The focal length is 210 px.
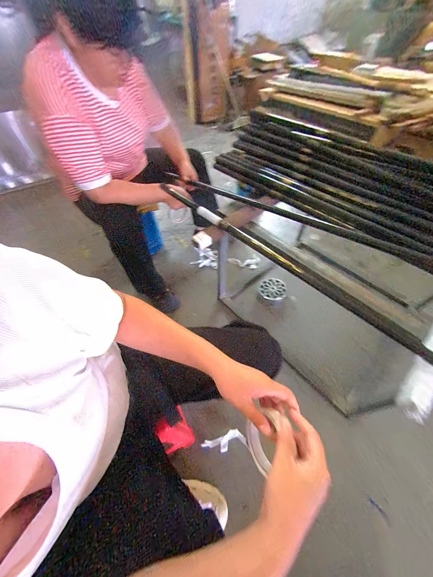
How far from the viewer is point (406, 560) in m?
0.65

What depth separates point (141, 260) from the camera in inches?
47.73

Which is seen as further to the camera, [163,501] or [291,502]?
[163,501]

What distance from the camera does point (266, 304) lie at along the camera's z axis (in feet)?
3.20

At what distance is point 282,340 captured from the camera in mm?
880

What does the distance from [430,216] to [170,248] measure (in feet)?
3.57

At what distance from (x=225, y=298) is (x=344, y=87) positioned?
1.72 meters

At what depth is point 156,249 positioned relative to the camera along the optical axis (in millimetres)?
1237

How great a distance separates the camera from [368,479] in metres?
0.85

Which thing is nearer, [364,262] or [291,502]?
[291,502]

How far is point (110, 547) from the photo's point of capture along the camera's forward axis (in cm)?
31.4

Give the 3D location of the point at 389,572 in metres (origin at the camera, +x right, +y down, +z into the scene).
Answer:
(0.535, 0.879, 0.657)

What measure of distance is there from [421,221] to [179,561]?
0.81 metres

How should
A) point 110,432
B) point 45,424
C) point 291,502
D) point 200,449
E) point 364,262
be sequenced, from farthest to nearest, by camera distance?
point 364,262 > point 200,449 > point 110,432 > point 291,502 > point 45,424

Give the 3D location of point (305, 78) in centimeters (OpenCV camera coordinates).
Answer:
(72.1, -170.2, 172.2)

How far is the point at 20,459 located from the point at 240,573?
9.40 inches

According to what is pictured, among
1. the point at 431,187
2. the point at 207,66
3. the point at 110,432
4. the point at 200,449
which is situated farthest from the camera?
the point at 207,66

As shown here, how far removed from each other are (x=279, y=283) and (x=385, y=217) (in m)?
0.50

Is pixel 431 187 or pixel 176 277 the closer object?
pixel 431 187

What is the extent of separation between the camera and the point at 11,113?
4.542ft

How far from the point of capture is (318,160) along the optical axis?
679mm

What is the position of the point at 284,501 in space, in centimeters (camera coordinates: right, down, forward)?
(7.9, 24.7, 24.6)

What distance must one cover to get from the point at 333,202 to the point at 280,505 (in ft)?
2.28
